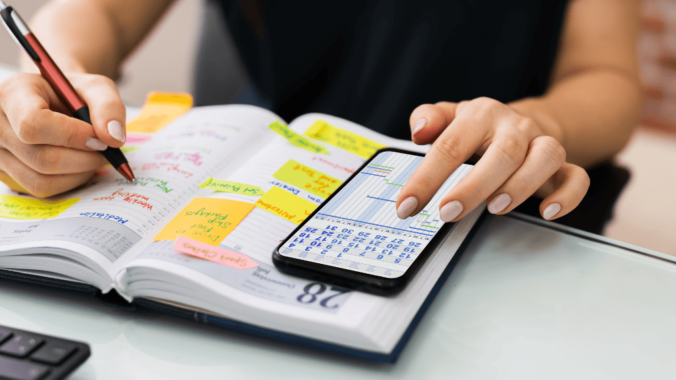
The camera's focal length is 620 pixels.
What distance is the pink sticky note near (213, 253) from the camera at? The depth is 0.358 metres.
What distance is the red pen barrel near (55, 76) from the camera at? The depth is 0.447 metres.
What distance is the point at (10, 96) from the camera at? The depth is 0.428 metres.
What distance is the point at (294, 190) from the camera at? The depth is 0.429 metres.
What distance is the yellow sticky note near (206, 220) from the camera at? The depth is 0.391 metres.
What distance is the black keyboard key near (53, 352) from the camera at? The depth is 0.303 metres.
